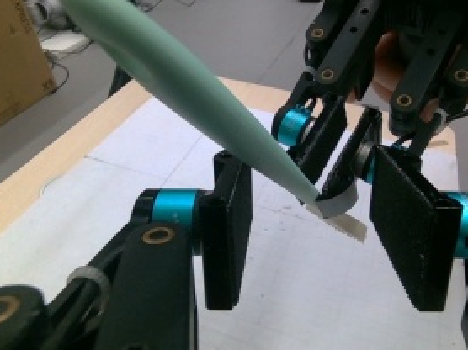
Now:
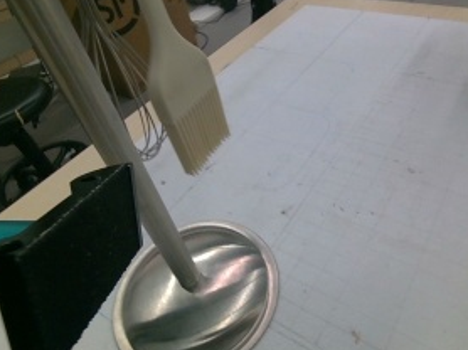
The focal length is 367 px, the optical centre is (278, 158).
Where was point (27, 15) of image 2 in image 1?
out of view
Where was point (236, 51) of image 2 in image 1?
[64, 158]
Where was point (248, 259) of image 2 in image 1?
out of view
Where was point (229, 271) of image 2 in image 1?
out of view
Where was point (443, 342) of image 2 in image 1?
out of view
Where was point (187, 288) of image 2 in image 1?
out of view
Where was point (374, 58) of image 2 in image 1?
hidden
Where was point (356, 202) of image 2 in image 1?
out of view
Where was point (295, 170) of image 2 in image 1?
out of view
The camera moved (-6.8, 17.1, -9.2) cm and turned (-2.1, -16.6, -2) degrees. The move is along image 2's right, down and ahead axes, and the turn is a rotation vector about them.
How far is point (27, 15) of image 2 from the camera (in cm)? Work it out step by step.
Same point in image 1: out of view, so can't triangulate
Estimated depth ≈ 15.1 cm
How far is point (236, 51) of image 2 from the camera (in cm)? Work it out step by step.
Same point in image 1: (64, 158)
Lens distortion: small
Without the rotation = (64, 158) rotated by (2.1, 16.6, 2) degrees = (189, 140)
Shift in y = 140 − 51 = 89 px
Pixels from centre = 140 − 158 = -18 px
Depth = (focal length × move down − pixels from centre × move ahead) / shift = (367 × 17.1 − (-18) × (-9.2)) / 89 = (6275.7 − 165.6) / 89 = 6110.1 / 89 = 68.7 cm
